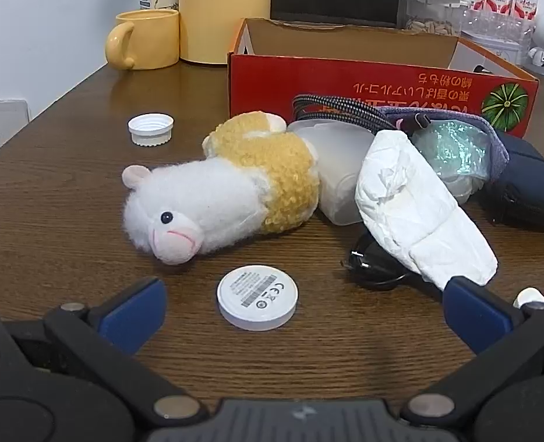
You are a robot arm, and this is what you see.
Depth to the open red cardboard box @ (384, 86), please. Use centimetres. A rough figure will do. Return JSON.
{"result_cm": 39}

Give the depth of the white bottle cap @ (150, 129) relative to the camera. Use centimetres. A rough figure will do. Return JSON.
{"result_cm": 36}

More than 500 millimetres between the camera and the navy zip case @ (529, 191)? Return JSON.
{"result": false}

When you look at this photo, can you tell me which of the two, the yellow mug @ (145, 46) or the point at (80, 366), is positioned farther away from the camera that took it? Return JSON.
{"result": "yellow mug @ (145, 46)"}

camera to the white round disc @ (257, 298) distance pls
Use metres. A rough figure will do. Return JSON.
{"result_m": 0.21}

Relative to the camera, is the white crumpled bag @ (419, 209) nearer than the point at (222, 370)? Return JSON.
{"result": false}

